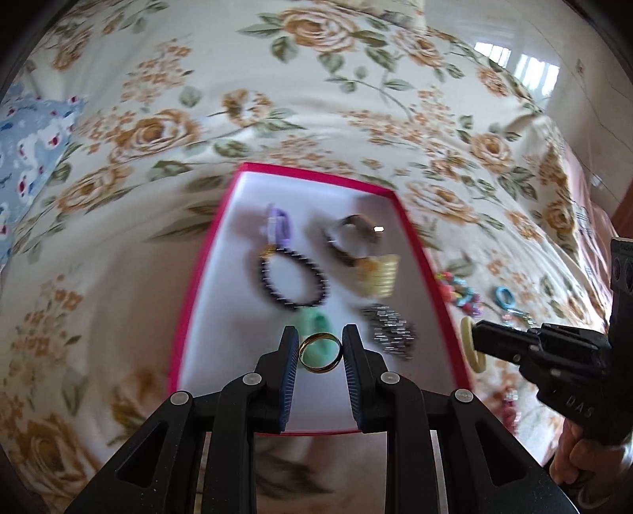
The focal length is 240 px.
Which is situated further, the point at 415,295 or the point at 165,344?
the point at 415,295

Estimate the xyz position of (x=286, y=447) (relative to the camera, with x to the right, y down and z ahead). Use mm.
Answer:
(-23, 121, 133)

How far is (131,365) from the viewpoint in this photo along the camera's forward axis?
13.2 cm

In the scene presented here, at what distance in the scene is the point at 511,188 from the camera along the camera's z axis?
0.53 m

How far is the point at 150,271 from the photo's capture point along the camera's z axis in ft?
0.61

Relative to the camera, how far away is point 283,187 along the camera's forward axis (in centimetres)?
29.9

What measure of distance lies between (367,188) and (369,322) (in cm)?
19.6

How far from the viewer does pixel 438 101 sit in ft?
1.50

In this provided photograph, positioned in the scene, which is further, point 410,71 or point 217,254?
point 410,71

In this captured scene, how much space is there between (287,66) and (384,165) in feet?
0.93

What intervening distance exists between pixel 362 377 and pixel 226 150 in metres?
0.40

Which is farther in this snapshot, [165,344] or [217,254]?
[217,254]

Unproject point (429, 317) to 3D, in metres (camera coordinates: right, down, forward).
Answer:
(0.104, 0.045, 0.215)

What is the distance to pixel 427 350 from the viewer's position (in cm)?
19.6

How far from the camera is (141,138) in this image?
0.31m

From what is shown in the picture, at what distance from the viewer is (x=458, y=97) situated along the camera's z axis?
1.488 feet

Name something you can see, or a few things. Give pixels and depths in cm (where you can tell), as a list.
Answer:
- watch (352, 241): 26.5 cm
- black bead bracelet (295, 277)
- purple hair tie (279, 229)
- pink-rimmed box (412, 233): 26.9 cm
- gold ring (319, 352)
- chain (390, 328)

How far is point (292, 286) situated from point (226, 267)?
0.06 meters
